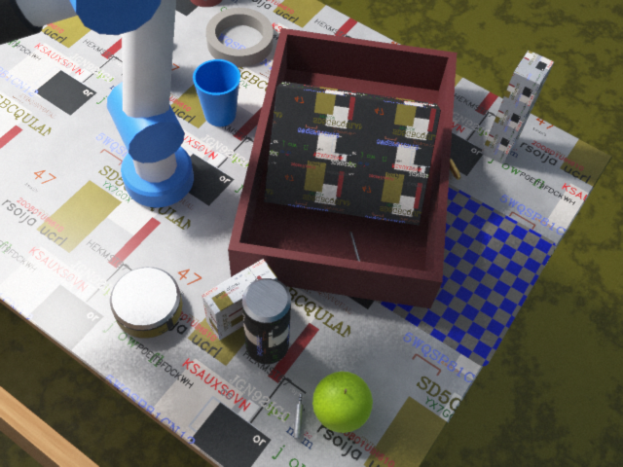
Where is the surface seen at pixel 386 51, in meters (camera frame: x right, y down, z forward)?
(0.110, -0.267, 1.069)

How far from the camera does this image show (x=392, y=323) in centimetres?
92.5

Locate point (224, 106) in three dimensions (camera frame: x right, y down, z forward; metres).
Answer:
(-0.122, -0.178, 1.027)

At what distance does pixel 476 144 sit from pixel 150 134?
1.579 ft

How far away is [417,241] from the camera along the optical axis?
3.228ft

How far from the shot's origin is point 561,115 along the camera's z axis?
7.650 ft

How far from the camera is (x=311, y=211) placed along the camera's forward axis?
100.1 centimetres

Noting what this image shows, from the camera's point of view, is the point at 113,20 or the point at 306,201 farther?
the point at 306,201

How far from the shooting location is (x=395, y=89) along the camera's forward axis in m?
1.12

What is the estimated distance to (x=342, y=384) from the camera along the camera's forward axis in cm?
81.6

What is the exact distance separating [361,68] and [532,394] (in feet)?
3.63

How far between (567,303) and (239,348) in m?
1.34

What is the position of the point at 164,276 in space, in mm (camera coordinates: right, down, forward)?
(-181, 54, 905)

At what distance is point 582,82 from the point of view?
7.903 ft

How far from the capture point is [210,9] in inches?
47.07

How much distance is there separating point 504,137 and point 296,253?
0.35 metres

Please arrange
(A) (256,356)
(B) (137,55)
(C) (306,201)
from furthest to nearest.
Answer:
1. (C) (306,201)
2. (A) (256,356)
3. (B) (137,55)

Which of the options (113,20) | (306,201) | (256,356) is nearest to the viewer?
(113,20)

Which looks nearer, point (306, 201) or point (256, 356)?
point (256, 356)

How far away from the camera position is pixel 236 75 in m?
1.03

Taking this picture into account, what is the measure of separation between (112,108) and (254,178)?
19.5 cm

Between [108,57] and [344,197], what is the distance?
45.9 centimetres
